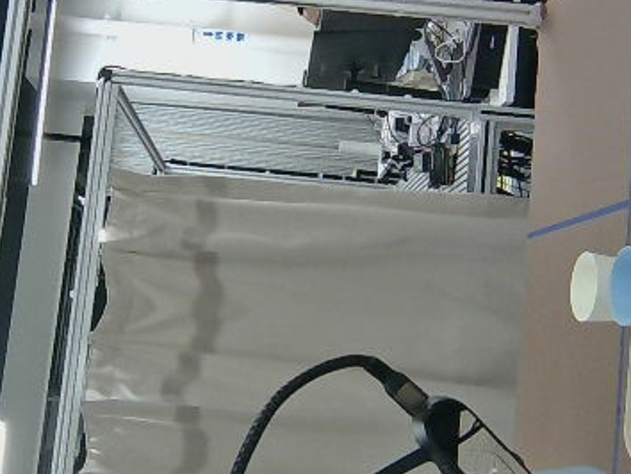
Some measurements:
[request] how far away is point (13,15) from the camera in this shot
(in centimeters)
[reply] ~140.8 cm
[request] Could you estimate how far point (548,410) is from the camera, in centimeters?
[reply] ~124.9 cm
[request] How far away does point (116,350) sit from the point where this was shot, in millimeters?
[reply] ~1943 mm
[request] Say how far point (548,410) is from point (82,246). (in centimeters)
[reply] ~118.3 cm
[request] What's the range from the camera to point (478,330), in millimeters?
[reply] ~1986 mm
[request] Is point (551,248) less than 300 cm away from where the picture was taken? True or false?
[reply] true
